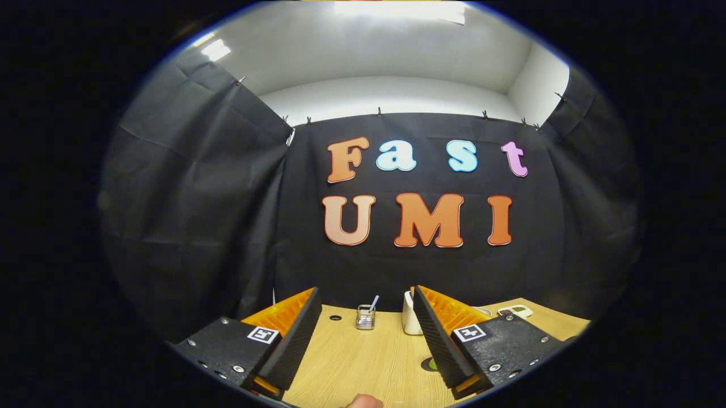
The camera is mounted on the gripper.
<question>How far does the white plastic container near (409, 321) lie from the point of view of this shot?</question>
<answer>531 millimetres</answer>
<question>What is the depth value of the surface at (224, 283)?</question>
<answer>594 millimetres</answer>
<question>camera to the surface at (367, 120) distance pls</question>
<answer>1141 millimetres</answer>
